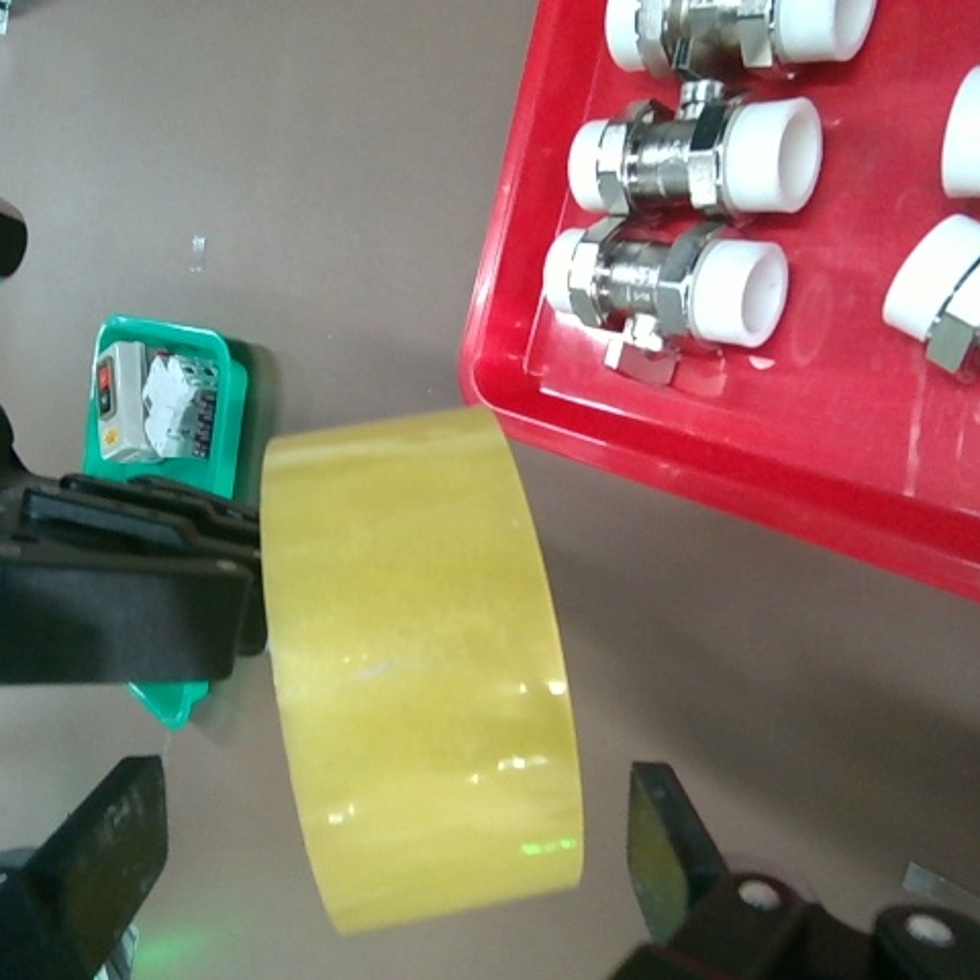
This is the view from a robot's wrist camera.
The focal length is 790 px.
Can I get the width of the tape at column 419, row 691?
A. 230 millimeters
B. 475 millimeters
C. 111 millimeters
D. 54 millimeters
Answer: D. 54 millimeters
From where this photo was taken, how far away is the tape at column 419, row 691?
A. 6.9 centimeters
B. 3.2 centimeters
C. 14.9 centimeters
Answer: C. 14.9 centimeters
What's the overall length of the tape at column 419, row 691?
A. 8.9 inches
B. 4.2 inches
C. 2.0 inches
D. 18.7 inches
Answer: B. 4.2 inches
